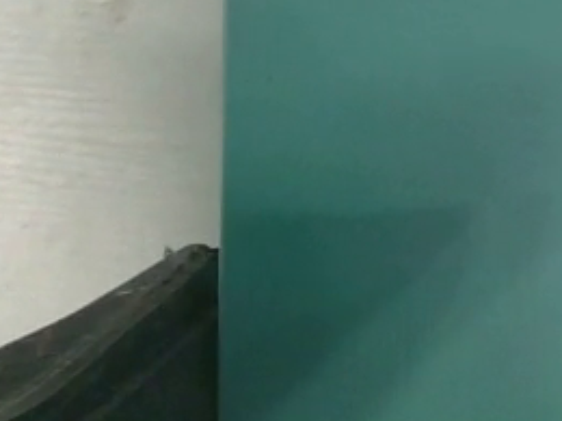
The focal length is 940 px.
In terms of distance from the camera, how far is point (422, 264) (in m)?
0.250

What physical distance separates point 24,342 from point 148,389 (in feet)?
0.048

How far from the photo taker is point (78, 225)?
0.271 meters

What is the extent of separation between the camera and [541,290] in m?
0.266

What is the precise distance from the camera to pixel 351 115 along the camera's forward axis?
237 mm

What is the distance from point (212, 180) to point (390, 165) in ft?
0.180

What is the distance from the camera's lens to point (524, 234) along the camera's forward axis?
0.852 ft

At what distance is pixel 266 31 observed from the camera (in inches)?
8.99

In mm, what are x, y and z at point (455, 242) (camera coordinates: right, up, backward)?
(48, -9, -253)

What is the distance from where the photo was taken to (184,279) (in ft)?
0.422

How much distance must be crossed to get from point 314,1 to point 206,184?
0.067 m

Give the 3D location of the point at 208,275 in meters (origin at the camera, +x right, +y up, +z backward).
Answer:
(-0.010, -0.009, -0.137)

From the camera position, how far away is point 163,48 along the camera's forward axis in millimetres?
256

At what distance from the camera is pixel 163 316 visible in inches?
4.66

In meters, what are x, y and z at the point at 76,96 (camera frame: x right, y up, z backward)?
(-0.052, 0.031, -0.259)
